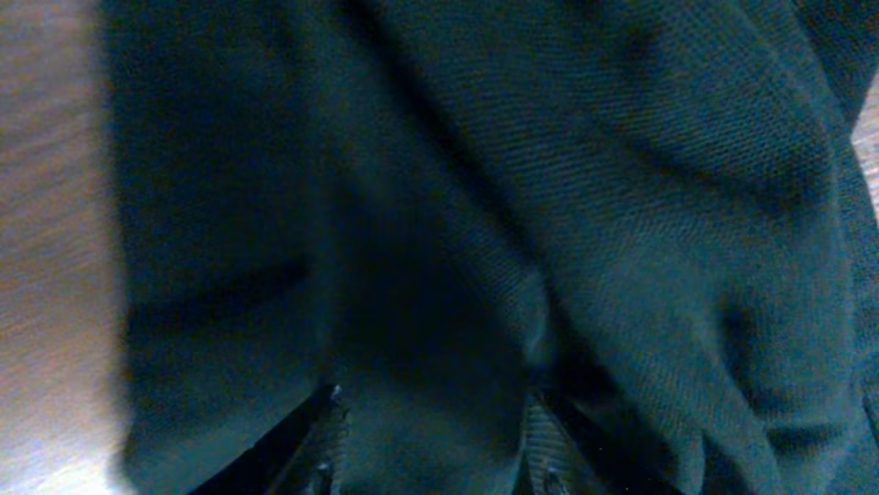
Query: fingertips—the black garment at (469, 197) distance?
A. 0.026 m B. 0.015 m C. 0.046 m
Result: C
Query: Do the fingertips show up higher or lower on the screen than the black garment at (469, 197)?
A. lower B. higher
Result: A
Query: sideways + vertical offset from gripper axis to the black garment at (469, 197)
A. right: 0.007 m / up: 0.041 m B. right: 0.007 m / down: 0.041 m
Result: A
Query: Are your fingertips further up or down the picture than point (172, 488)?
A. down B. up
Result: B
